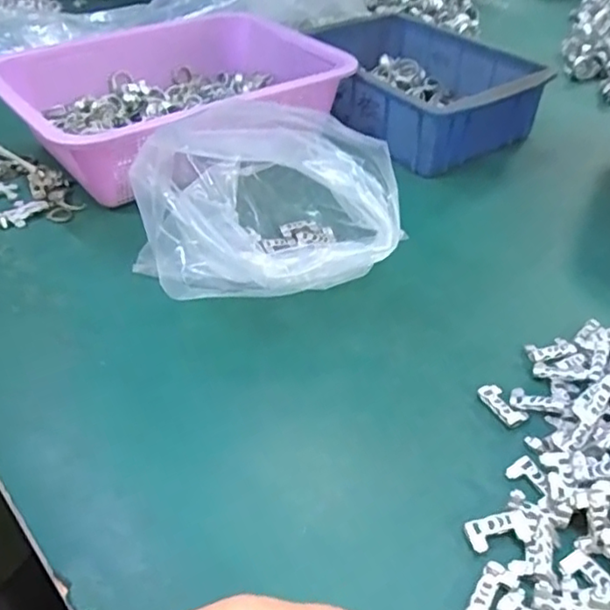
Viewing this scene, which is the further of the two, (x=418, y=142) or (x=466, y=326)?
(x=418, y=142)

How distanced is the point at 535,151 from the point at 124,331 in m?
0.45

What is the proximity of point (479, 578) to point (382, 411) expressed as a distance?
0.360 ft

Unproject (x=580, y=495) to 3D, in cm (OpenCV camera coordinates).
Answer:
(13.6, 9.4, 30.2)

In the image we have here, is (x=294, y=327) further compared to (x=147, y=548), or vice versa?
(x=294, y=327)

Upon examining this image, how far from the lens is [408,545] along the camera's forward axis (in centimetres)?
30.4

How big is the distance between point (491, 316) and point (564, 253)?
11.1 centimetres

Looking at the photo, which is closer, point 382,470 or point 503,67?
point 382,470

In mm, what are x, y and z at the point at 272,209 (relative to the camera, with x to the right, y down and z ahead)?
(-27, -79, 506)

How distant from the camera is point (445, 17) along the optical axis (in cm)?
89.6

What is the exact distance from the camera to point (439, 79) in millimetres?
701

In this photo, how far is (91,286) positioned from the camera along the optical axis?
1.472 ft

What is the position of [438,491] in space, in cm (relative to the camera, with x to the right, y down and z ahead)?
(7.2, 10.0, 32.9)

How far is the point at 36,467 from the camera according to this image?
1.105 ft

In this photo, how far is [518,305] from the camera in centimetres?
45.0

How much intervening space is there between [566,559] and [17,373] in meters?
0.33

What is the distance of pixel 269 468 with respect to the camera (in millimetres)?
339

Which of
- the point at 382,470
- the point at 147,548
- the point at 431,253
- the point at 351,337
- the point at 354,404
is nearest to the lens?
the point at 147,548

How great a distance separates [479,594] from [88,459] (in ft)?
0.70

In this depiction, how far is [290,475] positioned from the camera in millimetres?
335

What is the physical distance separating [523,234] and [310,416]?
271mm

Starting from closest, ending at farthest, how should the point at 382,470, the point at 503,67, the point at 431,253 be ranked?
the point at 382,470 < the point at 431,253 < the point at 503,67

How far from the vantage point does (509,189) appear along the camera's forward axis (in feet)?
1.89
